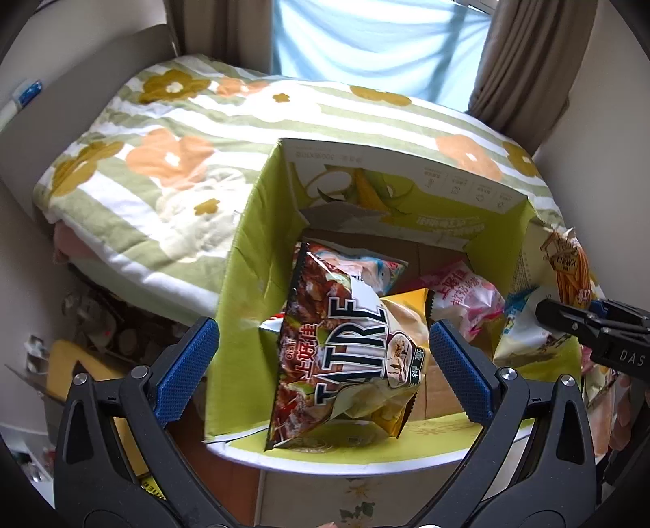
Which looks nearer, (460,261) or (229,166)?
(460,261)

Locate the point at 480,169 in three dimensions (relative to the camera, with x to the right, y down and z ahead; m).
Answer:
(0.535, -0.281, 0.715)

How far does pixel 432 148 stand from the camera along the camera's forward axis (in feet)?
2.39

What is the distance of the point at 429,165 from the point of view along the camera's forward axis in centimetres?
21.5

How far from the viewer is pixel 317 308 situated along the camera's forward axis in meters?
0.12

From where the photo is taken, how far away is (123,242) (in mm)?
380

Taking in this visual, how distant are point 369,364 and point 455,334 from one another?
4.3 centimetres

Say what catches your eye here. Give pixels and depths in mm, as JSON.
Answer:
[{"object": "green cardboard box", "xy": [240, 260], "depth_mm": 142}]

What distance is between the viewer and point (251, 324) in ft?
0.49

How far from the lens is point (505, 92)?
0.80 meters

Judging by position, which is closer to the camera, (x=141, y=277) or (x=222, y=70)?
(x=141, y=277)

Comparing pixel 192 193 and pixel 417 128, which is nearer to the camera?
pixel 192 193

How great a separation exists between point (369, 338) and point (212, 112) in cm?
85.1

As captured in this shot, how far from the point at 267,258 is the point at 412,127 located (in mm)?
807

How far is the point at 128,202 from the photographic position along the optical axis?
0.41 metres

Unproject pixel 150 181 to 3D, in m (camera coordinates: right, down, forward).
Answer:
(-0.411, -0.160, 0.462)

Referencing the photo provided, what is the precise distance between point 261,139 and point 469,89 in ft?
3.45

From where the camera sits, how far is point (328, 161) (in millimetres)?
220
